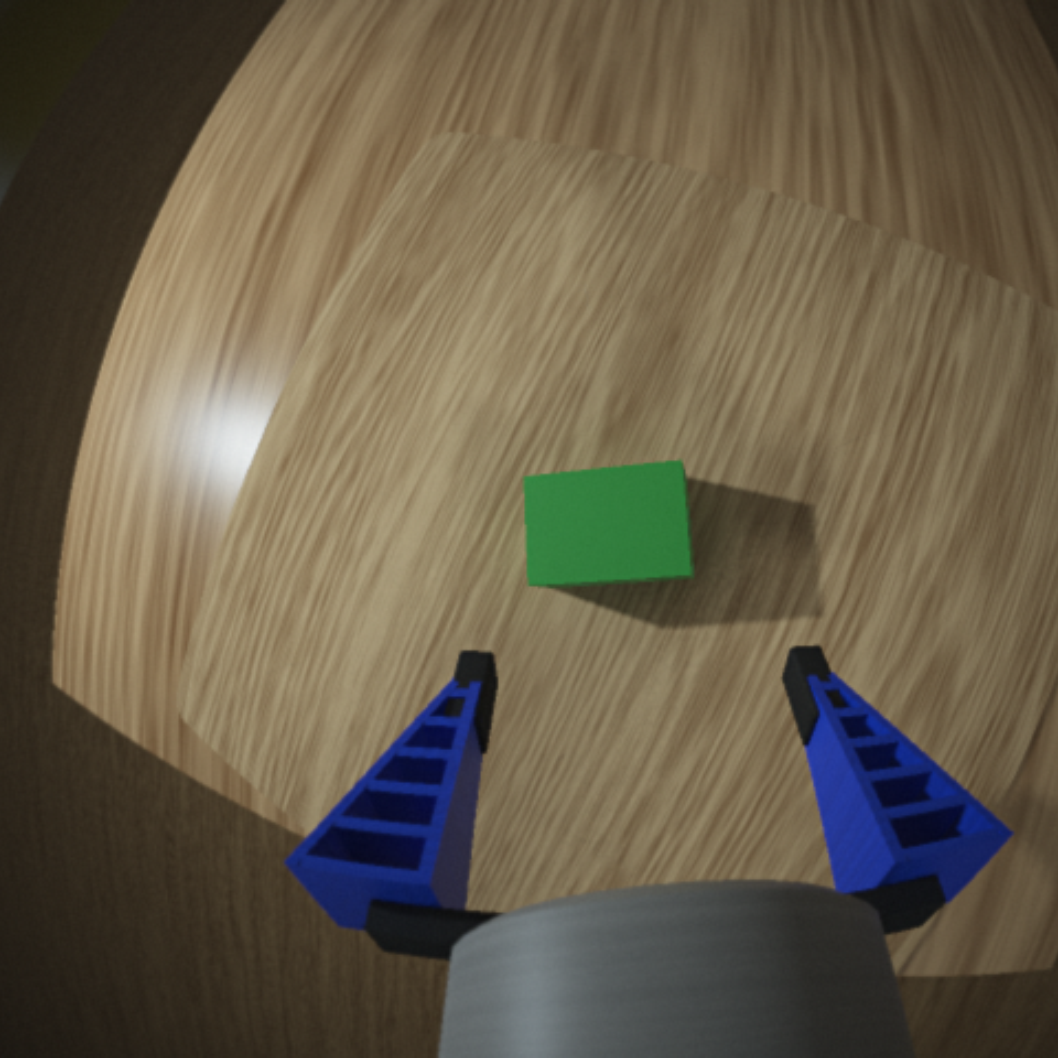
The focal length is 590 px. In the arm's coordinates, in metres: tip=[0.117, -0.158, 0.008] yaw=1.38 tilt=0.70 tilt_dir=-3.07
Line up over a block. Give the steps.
Block: at (609, 525)
Going straight down, the gripper lands at: (671, 645)
Gap right in the picture ~ -0.016 m
Gap up in the picture ~ 0.037 m
Picture right, in the arm's axes = (cos(yaw), sin(yaw)) = (cos(1.38), sin(1.38)) = (0.190, 0.982)
Picture up, in the arm's axes = (-sin(yaw), cos(yaw)) = (-0.982, 0.190)
Move = gap right * picture right + gap up * picture up = -0.016 * (0.190, 0.982) + 0.037 * (-0.982, 0.190) = (-0.039, -0.009) m
Target = tip + move = (0.117, -0.158) + (-0.039, -0.009) = (0.078, -0.167) m
Length of the move = sqrt((-0.039)**2 + (-0.009)**2) = 0.040 m
Lined up already (within 0.02 m)? 0.040 >= 0.02, so no
